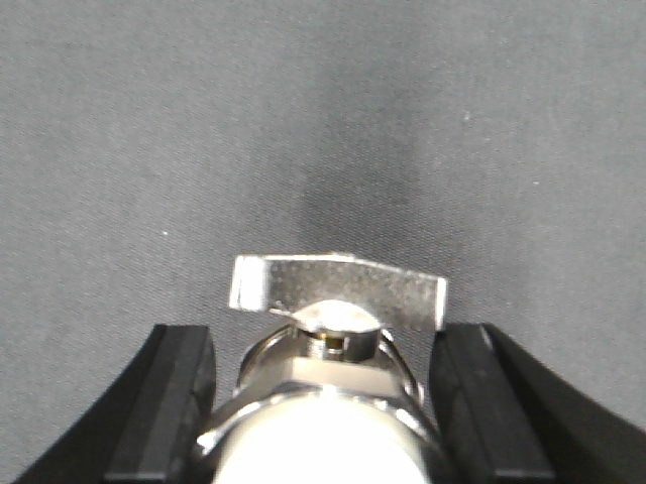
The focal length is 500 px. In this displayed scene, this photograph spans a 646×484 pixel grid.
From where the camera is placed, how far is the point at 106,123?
293mm

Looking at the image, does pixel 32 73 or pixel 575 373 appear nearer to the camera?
pixel 575 373

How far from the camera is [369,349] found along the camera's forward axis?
11.1cm

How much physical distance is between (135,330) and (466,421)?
0.23 metres

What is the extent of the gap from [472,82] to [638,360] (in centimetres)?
16.7

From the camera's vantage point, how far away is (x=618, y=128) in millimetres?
273

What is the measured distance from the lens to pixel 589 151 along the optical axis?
0.27m

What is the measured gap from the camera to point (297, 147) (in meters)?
0.28

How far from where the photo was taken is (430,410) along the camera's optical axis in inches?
8.57

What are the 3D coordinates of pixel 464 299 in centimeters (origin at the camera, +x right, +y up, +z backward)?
(7.4, -3.9, -25.8)

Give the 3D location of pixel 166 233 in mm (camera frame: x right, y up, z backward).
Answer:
(-88, -4, -282)

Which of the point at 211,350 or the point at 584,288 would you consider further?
the point at 584,288

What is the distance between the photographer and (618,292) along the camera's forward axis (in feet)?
0.84

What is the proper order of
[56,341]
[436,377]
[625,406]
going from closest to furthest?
[436,377] < [625,406] < [56,341]

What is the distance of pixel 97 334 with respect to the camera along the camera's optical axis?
273 mm

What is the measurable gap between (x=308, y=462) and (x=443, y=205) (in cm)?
21.0

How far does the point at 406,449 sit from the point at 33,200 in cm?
27.6

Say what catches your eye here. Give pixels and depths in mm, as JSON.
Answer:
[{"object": "valve", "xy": [329, 389], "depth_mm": 88}]
